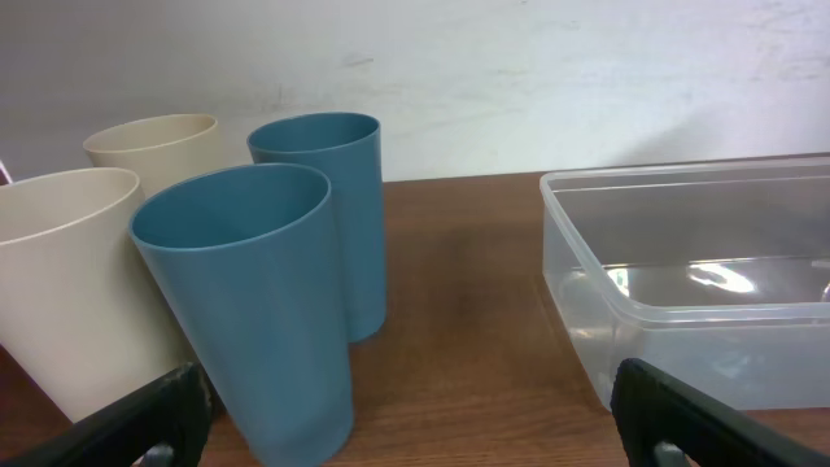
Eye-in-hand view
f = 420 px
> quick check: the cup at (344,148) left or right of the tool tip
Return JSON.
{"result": "left"}
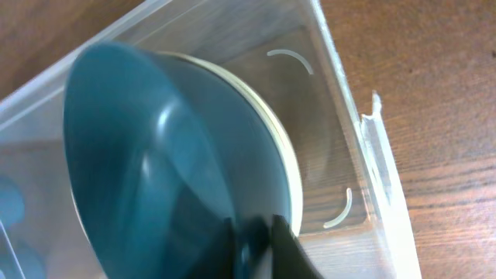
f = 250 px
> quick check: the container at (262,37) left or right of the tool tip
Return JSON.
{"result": "right"}
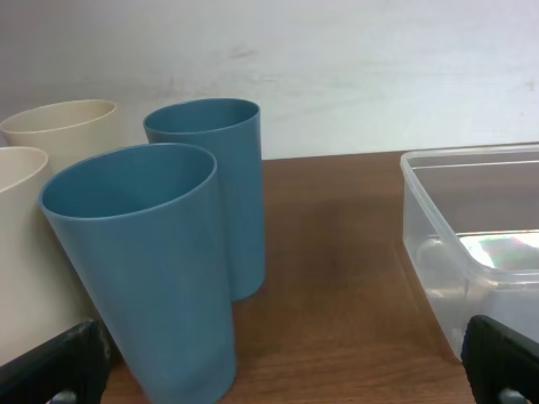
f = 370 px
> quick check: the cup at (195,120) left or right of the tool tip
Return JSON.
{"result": "left"}
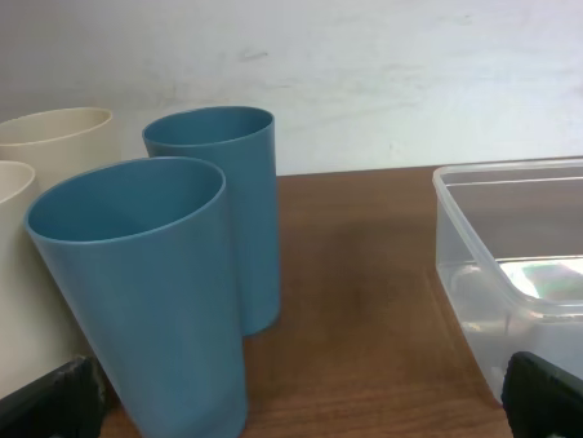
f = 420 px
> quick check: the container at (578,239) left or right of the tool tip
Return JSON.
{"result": "right"}
